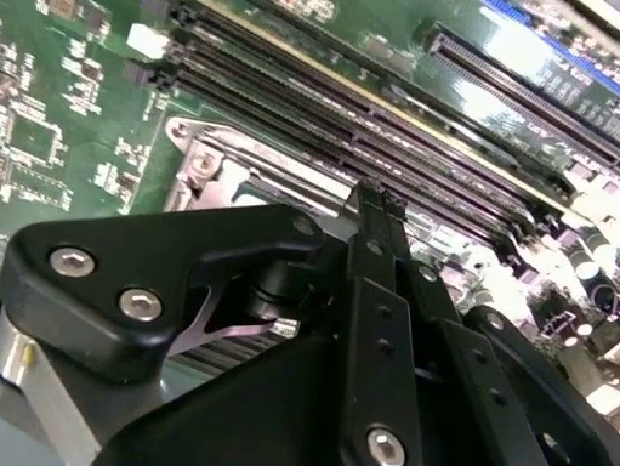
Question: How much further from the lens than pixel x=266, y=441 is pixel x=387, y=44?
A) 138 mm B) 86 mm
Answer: B)

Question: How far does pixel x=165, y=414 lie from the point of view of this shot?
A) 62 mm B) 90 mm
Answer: A)

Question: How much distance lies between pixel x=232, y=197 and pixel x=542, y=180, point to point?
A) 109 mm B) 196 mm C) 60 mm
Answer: A)

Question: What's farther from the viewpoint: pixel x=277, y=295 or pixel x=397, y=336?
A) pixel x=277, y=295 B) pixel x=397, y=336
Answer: A)

